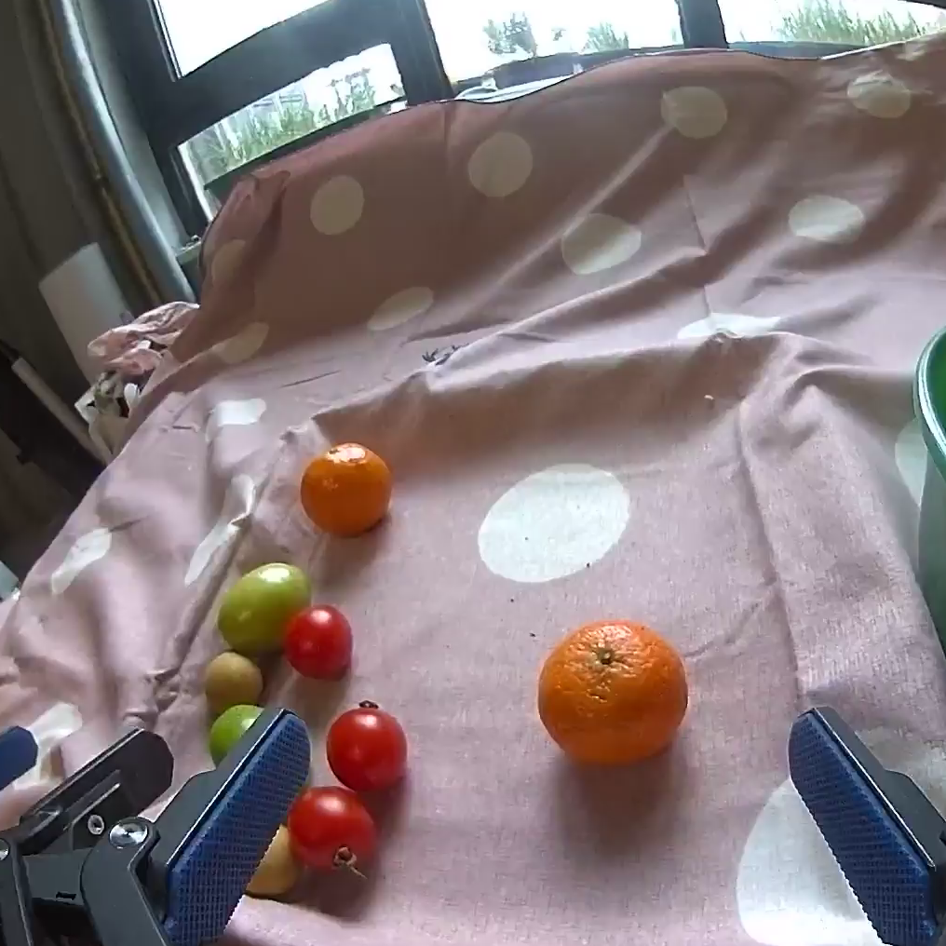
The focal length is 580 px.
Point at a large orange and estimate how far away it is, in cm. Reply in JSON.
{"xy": [614, 695], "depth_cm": 14.7}
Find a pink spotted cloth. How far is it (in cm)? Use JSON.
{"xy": [625, 317], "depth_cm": 36.8}
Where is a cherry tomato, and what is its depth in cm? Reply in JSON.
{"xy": [366, 741], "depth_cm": 16.9}
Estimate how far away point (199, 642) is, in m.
0.22
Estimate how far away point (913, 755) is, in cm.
11.5
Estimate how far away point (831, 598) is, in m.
0.16
